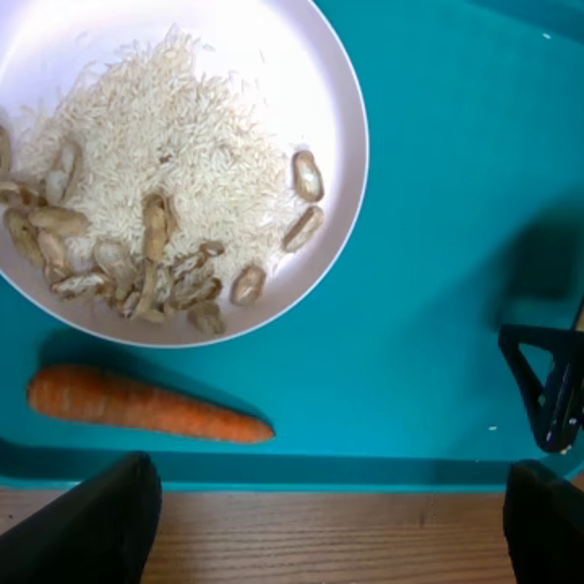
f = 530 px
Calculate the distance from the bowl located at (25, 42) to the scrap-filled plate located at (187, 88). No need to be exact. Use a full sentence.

Going straight from the bowl located at (25, 42) to the scrap-filled plate located at (187, 88) covers 7 cm.

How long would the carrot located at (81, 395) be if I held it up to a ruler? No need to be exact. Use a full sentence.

At its longest, the carrot located at (81, 395) measures roughly 11 cm.

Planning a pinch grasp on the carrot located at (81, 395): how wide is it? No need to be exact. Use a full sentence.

The estimated width of the carrot located at (81, 395) is 2 cm.

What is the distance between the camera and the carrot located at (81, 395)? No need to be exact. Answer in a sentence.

The distance from the camera to the carrot located at (81, 395) comes out to 25 cm.

